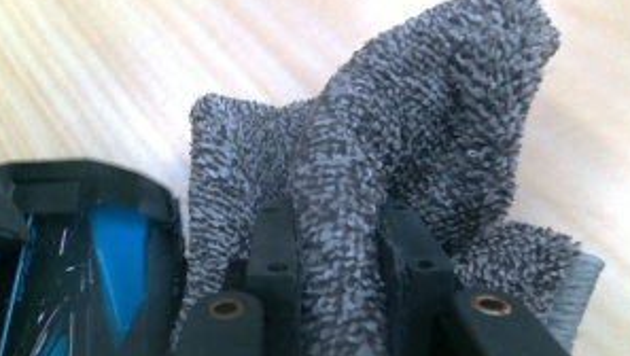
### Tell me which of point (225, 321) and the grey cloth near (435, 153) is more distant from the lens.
The grey cloth near (435, 153).

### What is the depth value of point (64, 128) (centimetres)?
15.6 cm.

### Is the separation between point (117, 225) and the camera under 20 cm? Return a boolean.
True

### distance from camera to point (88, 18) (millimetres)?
182 mm.

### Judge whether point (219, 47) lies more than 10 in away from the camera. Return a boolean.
False

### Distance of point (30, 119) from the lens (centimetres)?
15.6 cm.

